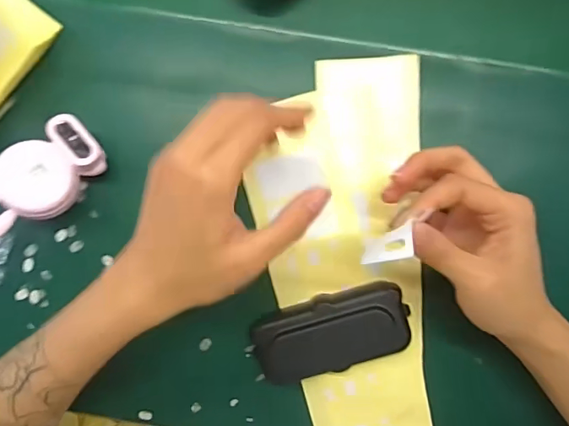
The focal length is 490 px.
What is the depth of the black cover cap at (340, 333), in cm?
33.6
